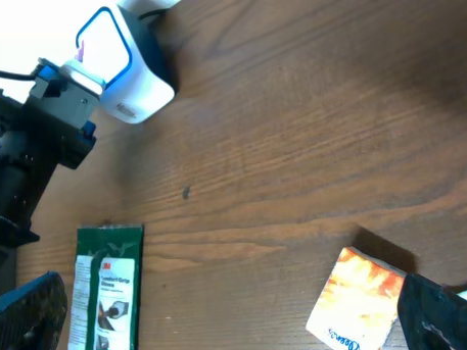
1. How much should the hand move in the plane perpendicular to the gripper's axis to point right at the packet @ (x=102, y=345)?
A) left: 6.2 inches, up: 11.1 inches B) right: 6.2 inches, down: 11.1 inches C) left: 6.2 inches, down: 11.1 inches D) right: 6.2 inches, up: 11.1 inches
C
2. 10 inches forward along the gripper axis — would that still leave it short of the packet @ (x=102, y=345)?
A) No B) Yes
A
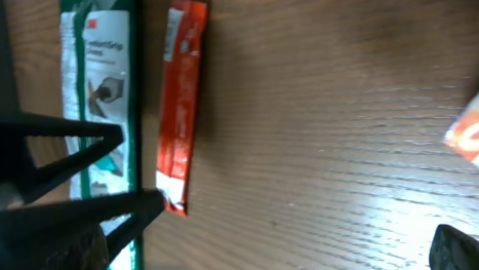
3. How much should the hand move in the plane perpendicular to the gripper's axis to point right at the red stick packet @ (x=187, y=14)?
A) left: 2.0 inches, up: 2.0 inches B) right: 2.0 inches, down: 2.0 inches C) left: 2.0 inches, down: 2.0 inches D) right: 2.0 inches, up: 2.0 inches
A
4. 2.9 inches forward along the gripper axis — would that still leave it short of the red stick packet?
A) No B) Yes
B
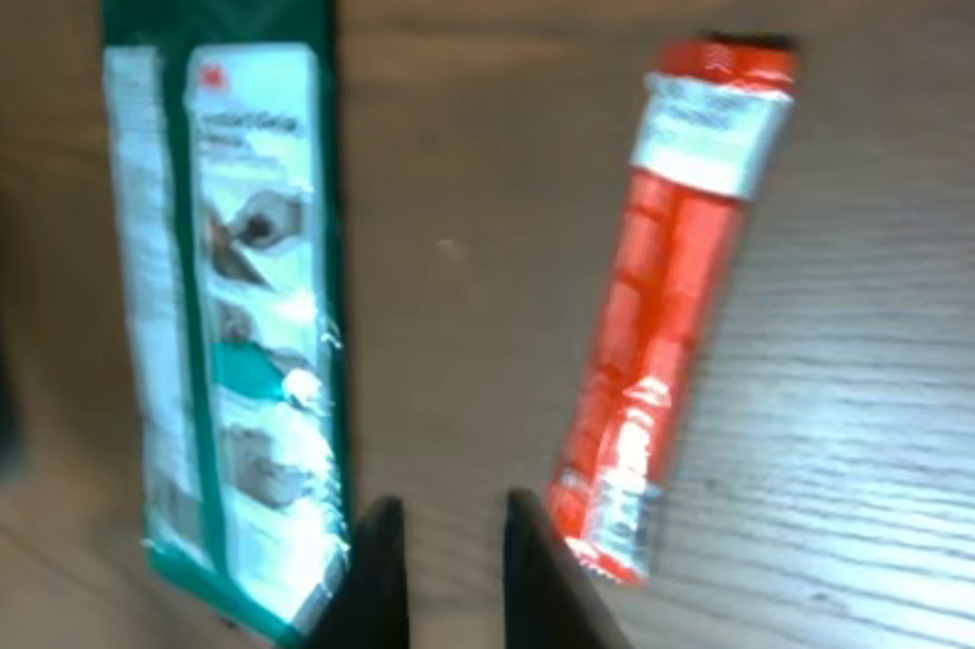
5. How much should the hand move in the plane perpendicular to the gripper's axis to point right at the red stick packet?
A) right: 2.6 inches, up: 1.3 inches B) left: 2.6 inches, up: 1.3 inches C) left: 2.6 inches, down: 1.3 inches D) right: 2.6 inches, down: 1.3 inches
A
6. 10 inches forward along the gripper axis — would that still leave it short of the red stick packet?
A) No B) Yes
A
